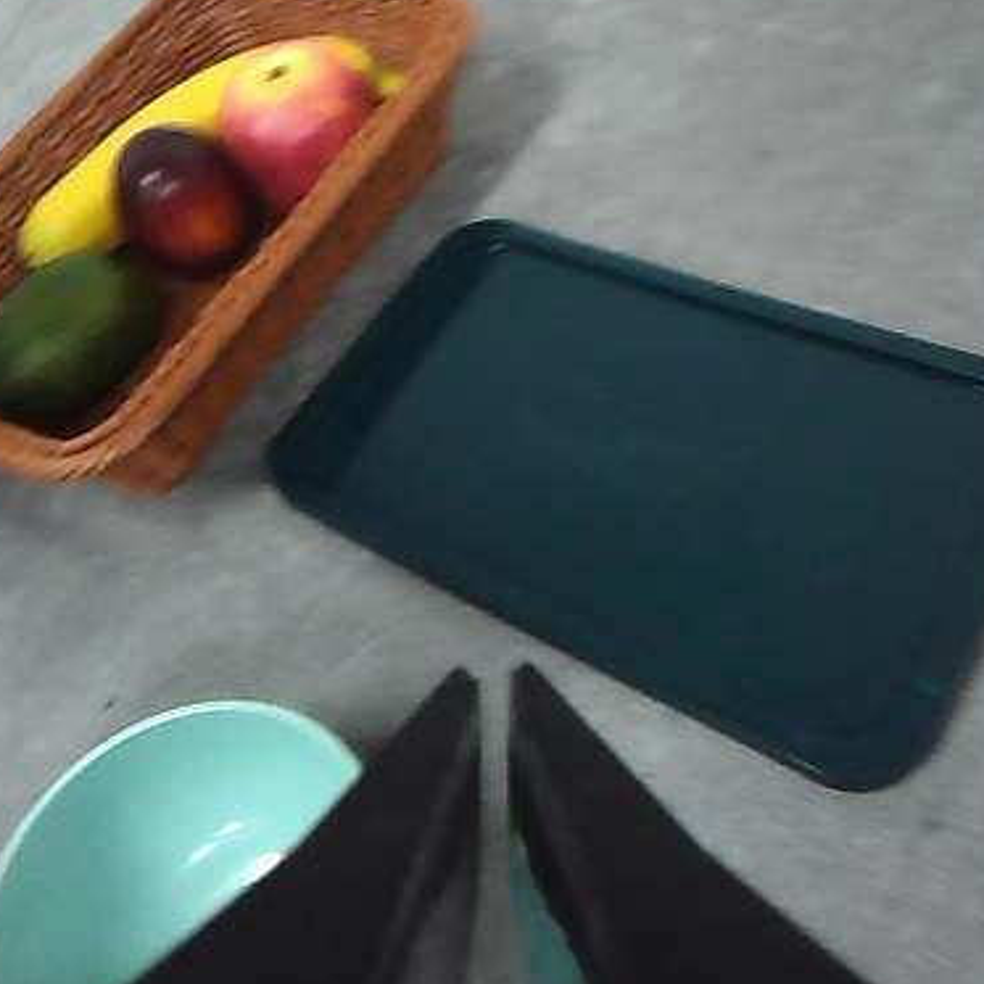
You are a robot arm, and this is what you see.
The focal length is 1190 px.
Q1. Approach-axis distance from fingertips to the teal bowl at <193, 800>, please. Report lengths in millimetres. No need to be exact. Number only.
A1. 198

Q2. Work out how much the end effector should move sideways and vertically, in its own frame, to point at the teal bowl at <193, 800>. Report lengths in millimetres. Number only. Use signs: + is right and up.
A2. (-92, -171)

